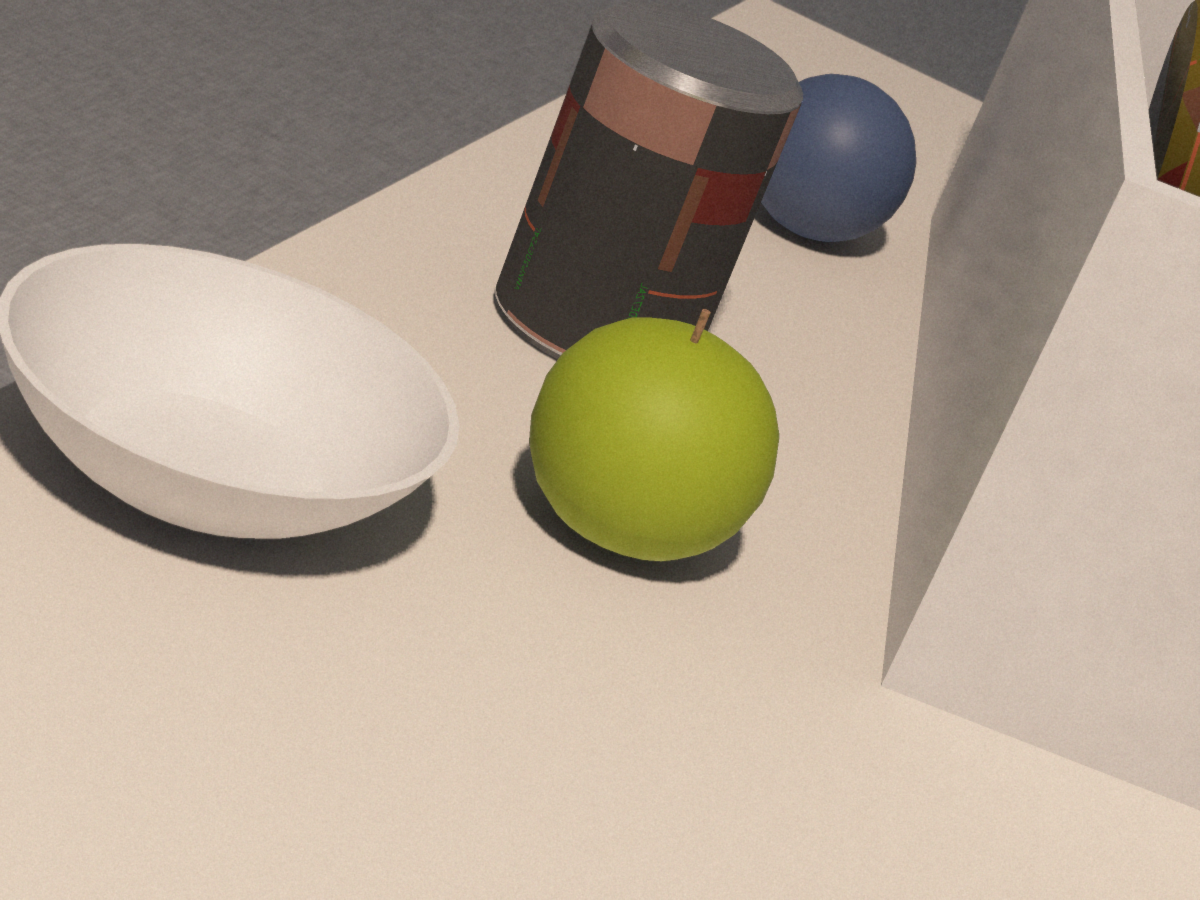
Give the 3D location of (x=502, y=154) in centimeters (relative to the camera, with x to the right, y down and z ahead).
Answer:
(-3.8, -11.5, 101.9)

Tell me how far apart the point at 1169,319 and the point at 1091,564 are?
0.254 feet

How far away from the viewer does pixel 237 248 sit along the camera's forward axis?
2308mm

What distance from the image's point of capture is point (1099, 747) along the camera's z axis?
30.10 inches

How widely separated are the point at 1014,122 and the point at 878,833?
1.178ft

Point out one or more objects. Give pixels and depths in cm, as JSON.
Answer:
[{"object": "can", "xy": [647, 175], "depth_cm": 84.2}]

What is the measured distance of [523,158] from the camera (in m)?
1.023

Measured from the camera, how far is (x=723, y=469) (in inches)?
29.36

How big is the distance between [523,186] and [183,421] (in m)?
0.279

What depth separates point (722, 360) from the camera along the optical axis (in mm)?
758

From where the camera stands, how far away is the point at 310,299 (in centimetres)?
77.8

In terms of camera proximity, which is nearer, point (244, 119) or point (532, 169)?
point (532, 169)

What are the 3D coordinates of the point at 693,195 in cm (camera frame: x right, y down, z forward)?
(3.0, -8.2, 84.6)

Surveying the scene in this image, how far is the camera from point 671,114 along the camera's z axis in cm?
83.2

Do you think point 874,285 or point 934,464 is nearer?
point 934,464

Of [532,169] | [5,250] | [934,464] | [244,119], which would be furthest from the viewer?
[244,119]

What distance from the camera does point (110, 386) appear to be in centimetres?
75.0

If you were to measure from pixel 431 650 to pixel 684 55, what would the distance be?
0.797 ft
